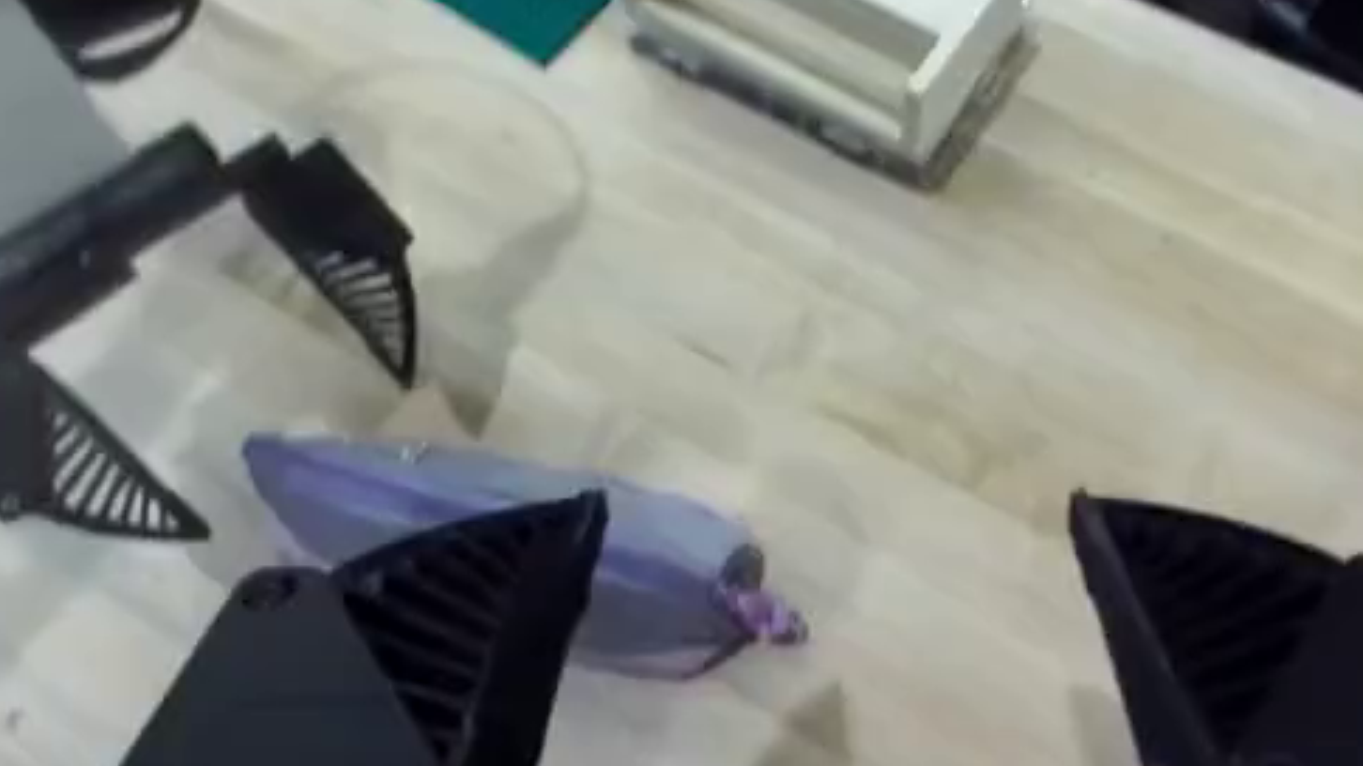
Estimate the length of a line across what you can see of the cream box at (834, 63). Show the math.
True size ~ 20.6 cm
Edges: (663, 63), (1026, 63)
Size in pixels = 1026 - 663 = 363 px
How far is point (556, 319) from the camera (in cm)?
53.3
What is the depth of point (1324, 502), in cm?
49.1
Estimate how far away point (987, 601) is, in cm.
47.8
